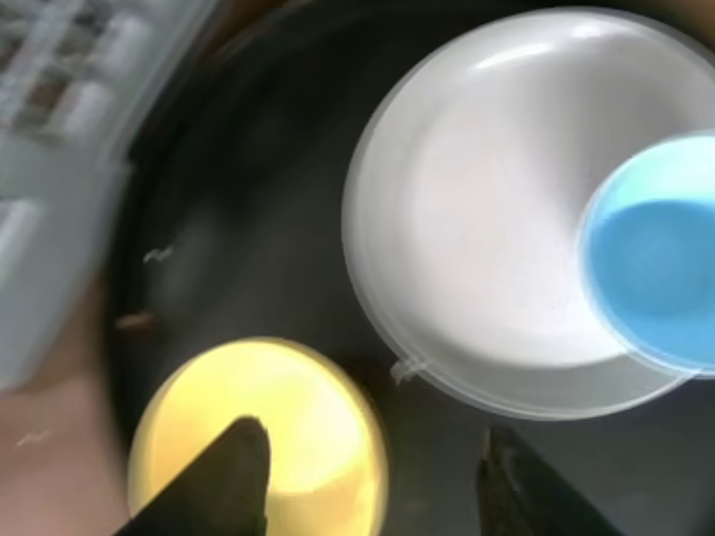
The black tray at pixel 695,465 should sit in the middle of the final image. Trimming is not allowed, only adding canvas: which side, left or right?
A: right B: left
A
If you stood behind the camera looking the way it points, which hand would be on the side of the black tray at pixel 695,465: left or right?
A: right B: left
A
